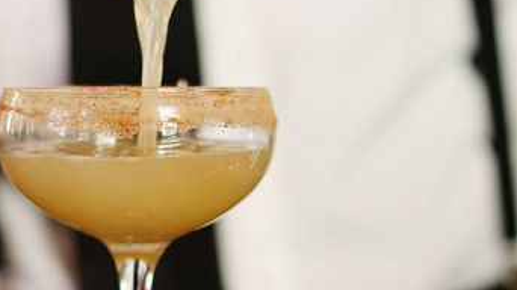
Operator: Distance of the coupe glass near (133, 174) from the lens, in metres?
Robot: It's 0.606 metres away.
